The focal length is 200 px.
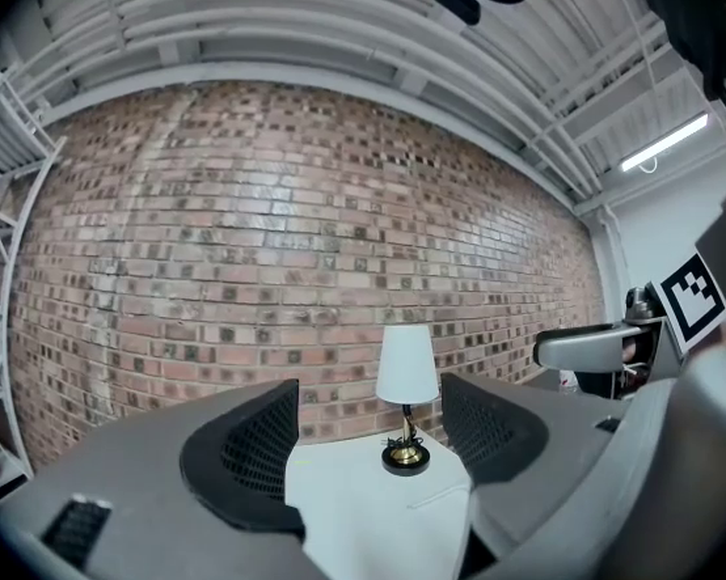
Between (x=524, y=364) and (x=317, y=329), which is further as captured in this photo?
(x=524, y=364)

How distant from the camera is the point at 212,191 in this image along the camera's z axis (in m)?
0.565

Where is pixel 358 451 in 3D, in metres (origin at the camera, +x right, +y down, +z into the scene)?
(-0.018, 0.487, 0.507)

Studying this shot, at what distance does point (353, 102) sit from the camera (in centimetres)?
83.3

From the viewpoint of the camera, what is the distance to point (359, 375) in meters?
0.624

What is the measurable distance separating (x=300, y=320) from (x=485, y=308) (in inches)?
31.98

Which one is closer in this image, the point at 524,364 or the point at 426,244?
the point at 426,244

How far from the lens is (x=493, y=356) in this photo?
81.6cm

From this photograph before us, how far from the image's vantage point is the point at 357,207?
2.365 ft

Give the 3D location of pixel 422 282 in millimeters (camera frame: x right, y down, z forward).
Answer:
(234, -30, 753)

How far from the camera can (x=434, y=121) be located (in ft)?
3.380

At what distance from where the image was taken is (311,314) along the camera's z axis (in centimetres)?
61.2

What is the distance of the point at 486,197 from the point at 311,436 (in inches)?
58.40

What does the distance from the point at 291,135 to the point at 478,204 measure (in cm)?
103.5

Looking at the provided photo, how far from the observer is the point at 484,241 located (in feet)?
3.041

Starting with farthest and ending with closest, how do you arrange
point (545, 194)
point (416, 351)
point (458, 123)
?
point (545, 194)
point (458, 123)
point (416, 351)

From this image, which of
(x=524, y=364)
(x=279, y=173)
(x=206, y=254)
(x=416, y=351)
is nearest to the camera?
(x=416, y=351)

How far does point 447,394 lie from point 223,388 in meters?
0.667

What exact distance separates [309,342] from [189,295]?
41.1 cm

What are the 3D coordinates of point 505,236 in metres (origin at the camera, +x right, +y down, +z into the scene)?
(0.860, -0.322, 1.010)

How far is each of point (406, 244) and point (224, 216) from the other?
0.673 m

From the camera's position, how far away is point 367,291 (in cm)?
67.9

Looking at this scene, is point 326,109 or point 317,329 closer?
point 317,329
